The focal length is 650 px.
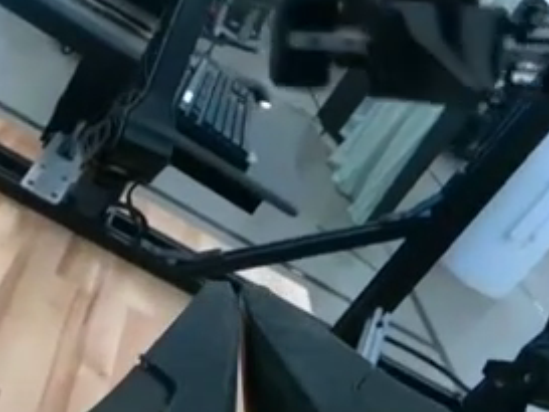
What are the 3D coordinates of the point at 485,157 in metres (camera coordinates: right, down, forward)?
(0.227, -0.054, 0.757)

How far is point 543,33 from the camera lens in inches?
16.72

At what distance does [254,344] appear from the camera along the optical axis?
8.7cm

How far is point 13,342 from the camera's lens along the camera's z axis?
609 millimetres

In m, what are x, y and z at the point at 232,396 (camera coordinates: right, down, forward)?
(-0.005, 0.020, 0.069)

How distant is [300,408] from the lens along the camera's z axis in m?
0.07

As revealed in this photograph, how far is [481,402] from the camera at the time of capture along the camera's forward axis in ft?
3.12

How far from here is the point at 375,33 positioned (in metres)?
0.39

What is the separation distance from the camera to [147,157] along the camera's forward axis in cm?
72.2

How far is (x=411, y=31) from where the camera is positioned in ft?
1.24

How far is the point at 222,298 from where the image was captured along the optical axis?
0.10 metres
